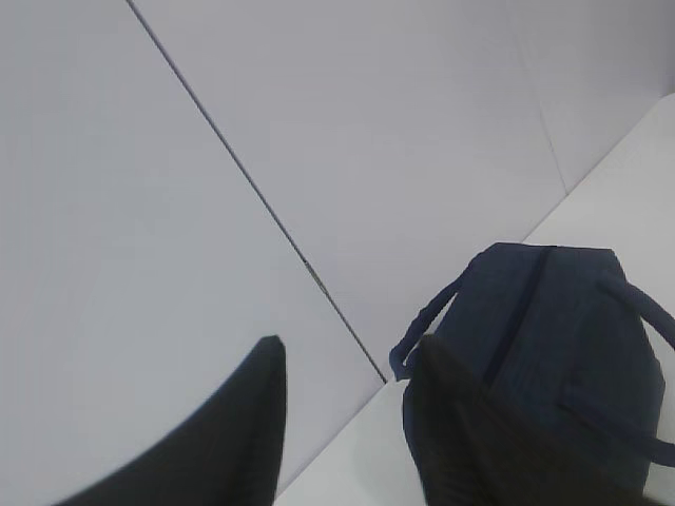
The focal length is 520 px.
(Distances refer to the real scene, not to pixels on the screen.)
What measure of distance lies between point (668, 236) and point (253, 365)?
67.4 centimetres

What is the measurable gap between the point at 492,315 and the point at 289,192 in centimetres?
23.2

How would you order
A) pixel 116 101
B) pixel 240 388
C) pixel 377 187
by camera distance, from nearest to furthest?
pixel 240 388
pixel 116 101
pixel 377 187

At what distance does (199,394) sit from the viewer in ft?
1.737

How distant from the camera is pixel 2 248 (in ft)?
1.334

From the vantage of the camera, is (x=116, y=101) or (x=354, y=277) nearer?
(x=116, y=101)

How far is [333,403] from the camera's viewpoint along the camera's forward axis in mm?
632

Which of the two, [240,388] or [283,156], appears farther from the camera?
[283,156]

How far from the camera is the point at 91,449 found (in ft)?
1.583

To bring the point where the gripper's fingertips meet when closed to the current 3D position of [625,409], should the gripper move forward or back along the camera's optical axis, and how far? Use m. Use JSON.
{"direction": "forward", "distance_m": 0.244}

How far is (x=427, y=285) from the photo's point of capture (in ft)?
2.226

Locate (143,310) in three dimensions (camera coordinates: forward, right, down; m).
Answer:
(0.479, -0.178, 0.068)

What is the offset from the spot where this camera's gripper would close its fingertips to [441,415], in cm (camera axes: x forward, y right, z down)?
(-3.2, 1.5, -0.5)

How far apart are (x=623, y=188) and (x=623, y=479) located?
50.1 centimetres

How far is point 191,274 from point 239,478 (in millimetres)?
441

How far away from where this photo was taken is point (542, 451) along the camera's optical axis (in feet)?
0.242

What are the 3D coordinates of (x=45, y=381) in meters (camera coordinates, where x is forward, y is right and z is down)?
(0.448, -0.249, 0.124)

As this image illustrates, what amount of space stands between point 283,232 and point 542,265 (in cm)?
25.2

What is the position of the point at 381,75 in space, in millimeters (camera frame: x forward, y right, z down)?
(559, 47, -173)

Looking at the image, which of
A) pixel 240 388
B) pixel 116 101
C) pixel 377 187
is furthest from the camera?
pixel 377 187

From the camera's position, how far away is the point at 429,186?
63.8 cm

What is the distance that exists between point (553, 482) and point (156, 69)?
0.445 meters

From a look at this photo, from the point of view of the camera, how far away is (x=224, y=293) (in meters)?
0.517

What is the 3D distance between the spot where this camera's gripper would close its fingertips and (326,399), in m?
0.530

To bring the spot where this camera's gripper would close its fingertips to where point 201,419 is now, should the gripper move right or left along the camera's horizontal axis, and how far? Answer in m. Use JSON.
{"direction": "left", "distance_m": 0.024}

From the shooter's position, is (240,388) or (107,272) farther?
(107,272)

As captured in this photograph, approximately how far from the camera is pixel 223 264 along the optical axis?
20.03 inches
